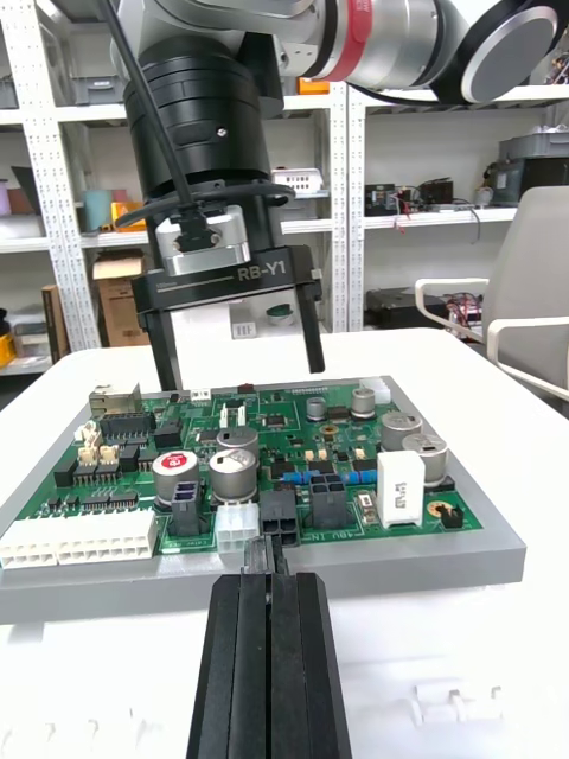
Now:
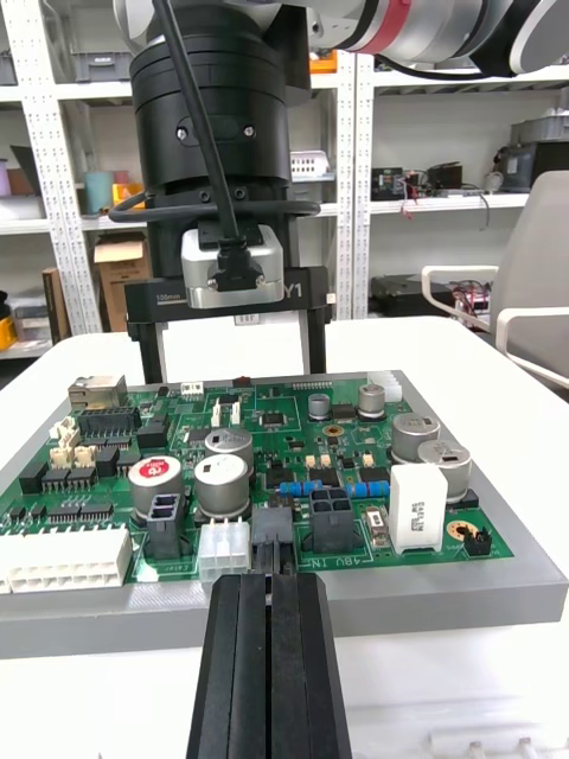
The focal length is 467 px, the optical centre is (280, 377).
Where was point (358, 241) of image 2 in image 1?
[353, 255]
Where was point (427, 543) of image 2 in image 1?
[409, 519]
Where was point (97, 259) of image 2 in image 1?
[96, 275]
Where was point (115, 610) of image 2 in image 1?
[148, 576]
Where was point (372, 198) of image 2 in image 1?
[366, 214]
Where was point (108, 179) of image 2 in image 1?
[107, 198]
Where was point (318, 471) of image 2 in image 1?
[316, 463]
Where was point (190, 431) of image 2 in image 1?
[200, 432]
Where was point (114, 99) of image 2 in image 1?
[112, 120]
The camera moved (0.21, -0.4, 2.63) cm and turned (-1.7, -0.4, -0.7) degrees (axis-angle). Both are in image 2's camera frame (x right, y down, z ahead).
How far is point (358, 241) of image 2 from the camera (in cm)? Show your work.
In image 1: (353, 255)
Lens distortion: small
Without the rotation = (353, 255) rotated by (1.7, 0.4, 0.7) degrees = (359, 241)
Parallax in x = 359 − 358 = 1 px, too small to triangulate
Depth ≈ 224.6 cm
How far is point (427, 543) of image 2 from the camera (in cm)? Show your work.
In image 1: (409, 519)
Lens distortion: small
Without the rotation = (409, 519) rotated by (1.7, 0.4, 0.7) degrees = (410, 506)
Parallax in y = 506 − 543 = -37 px
Pixels from centre = 506 − 377 = 129 px
Depth = (focal length × move down − pixels from centre × move ahead) ÷ parallax = (467 × (-0.4) − 129 × 2.63) ÷ (-37) = (-186.8 − 339.27) ÷ (-37) = -526.07 ÷ (-37) = 14.2 cm
